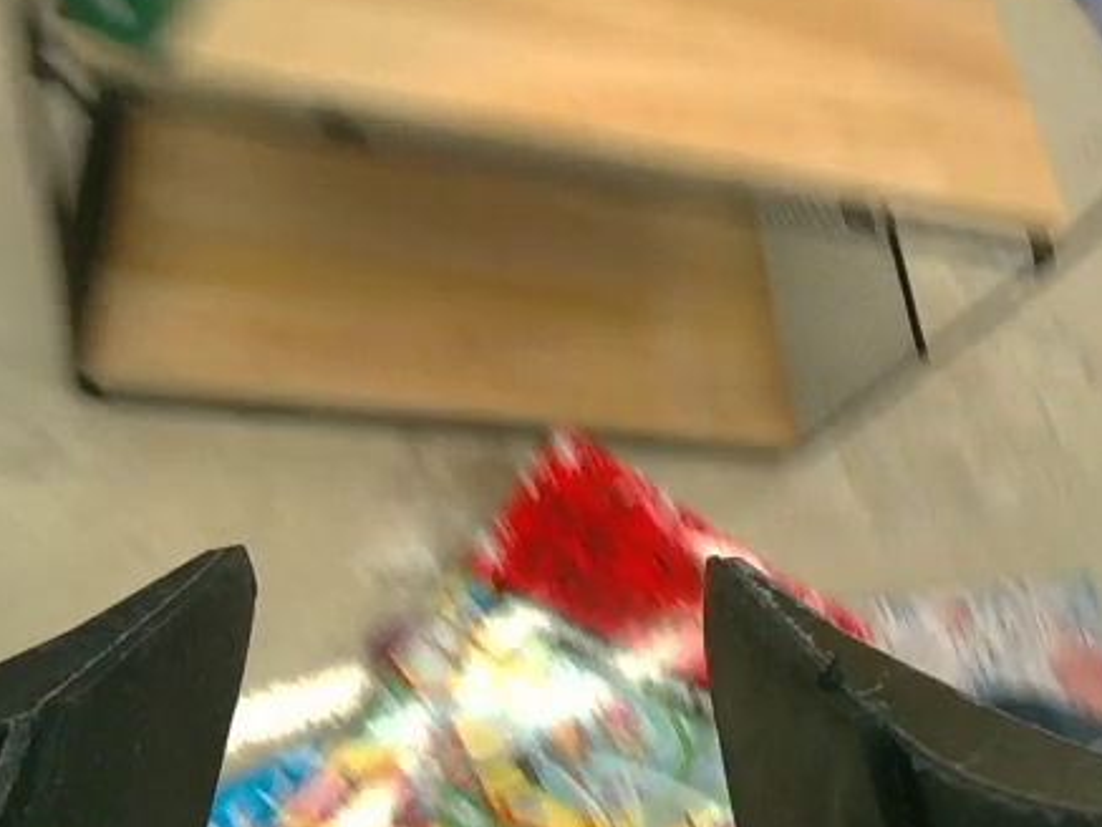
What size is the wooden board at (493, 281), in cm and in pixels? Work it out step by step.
Actual span ~ 28.7 cm
Opposite edges: (103, 249), (769, 305)
Apparent span = sqrt((769 - 103)**2 + (305 - 249)**2) = 668 px
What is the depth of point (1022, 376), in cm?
51.3
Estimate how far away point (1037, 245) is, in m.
0.303
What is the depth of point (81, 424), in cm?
34.9
